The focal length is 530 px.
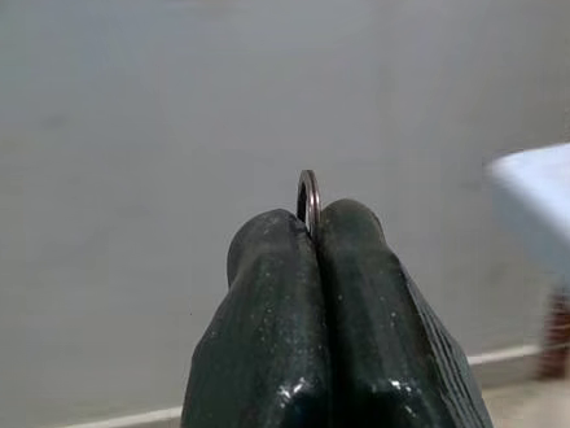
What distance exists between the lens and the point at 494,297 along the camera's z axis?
0.936m

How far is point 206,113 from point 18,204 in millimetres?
317

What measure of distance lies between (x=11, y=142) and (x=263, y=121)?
36.6cm

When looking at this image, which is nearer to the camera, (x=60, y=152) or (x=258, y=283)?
(x=258, y=283)

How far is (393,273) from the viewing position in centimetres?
7.2

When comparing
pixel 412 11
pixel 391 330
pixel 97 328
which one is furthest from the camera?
pixel 97 328

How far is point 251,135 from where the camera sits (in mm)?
767

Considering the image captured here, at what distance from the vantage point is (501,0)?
750 mm

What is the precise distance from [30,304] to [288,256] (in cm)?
90.0

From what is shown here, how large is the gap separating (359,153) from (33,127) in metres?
0.479

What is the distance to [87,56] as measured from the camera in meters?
0.711

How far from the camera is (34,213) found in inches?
30.87

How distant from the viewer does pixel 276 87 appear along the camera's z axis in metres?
0.744

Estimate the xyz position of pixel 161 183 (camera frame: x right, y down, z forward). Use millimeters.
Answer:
(-188, -47, 783)

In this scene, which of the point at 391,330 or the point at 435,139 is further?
the point at 435,139

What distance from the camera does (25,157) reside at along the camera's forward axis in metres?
0.751

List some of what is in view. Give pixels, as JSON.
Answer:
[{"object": "thin shiny metal ring", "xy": [307, 191]}]

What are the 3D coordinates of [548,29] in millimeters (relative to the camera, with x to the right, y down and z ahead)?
(386, -271, 768)
